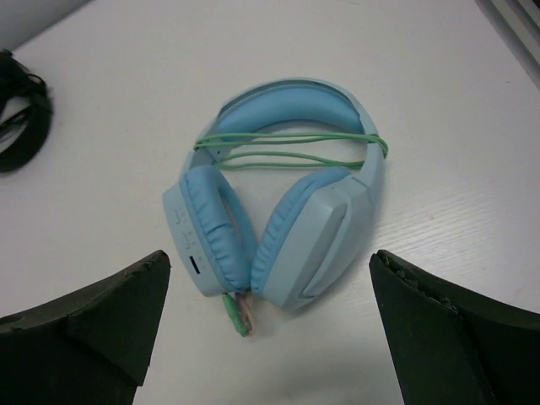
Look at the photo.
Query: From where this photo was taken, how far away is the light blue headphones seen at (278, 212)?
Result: 23.0 cm
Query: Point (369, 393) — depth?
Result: 26.1 cm
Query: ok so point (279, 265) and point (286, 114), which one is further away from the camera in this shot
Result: Point (286, 114)
